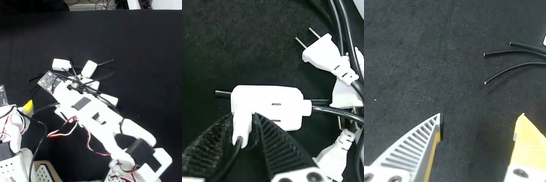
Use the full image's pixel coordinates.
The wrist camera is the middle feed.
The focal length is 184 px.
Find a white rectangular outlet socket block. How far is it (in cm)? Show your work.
Position in the image: (269, 109)
Opposite edges: (231, 103), (311, 111)
Size in the image = √((311 - 231)² + (111 - 103)²) = 80 px
Physical size ≈ 5.5 cm
Distance from the camera = focal length × physical size / size in the image = 184 × 5.5 / 80 = 12.7 cm
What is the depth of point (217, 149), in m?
0.097
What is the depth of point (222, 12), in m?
0.135
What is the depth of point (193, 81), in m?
0.137
